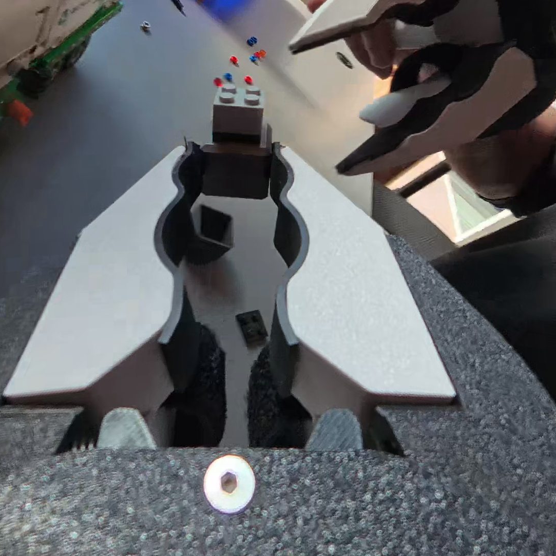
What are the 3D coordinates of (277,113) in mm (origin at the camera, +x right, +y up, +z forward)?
(0, 161, 380)

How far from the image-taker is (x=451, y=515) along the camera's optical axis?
0.183 ft

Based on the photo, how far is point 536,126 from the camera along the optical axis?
37.2 centimetres

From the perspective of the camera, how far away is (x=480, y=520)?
56 mm

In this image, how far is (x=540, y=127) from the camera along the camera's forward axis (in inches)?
14.75

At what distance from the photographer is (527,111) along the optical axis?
185 millimetres

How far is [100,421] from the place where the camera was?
67mm

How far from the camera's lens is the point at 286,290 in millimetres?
84

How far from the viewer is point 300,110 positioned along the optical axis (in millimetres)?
416

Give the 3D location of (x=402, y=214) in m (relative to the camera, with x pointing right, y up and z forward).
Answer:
(0.160, 0.088, 0.553)

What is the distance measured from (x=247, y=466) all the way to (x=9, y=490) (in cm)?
2.9

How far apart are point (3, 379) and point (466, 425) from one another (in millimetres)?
70

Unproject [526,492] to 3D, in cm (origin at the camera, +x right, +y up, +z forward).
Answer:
(3.1, -2.6, 6.2)

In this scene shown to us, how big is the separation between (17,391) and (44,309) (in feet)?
0.053

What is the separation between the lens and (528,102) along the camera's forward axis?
18.3 cm
